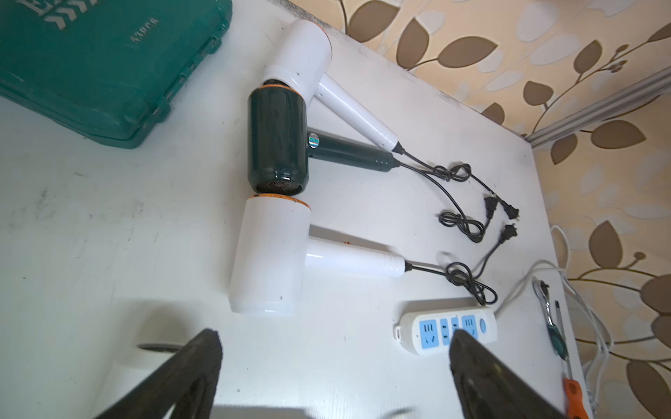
Identify whether the power strip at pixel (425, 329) is left or right of the gripper in the image.
Aligning the TCP with the power strip requires a shift to the right.
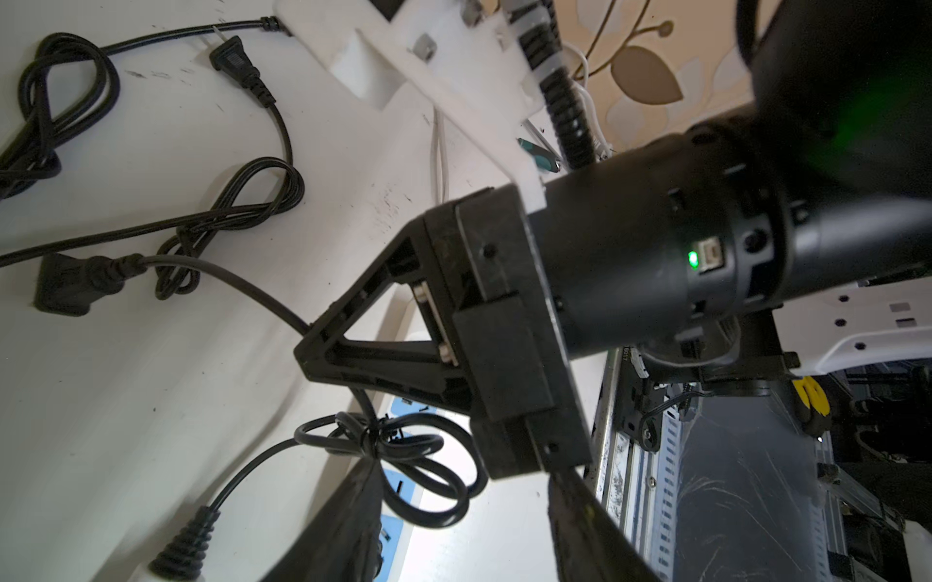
Identify whether the black plug at pixel (85, 287) is left or right of the gripper in the image.
Aligning the TCP with the black plug at pixel (85, 287) requires a shift to the left.
